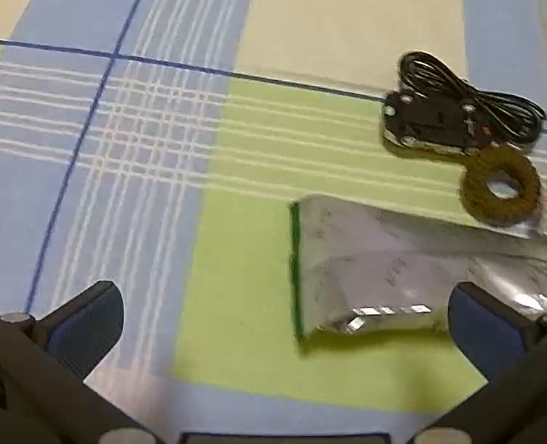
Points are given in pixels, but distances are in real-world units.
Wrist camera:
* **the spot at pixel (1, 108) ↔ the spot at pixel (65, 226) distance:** 8.9 cm
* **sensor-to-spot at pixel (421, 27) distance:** 33.7 cm
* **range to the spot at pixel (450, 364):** 24.6 cm
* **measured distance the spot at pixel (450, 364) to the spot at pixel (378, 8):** 23.4 cm
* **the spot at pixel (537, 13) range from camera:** 35.8 cm
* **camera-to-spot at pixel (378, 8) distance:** 34.0 cm
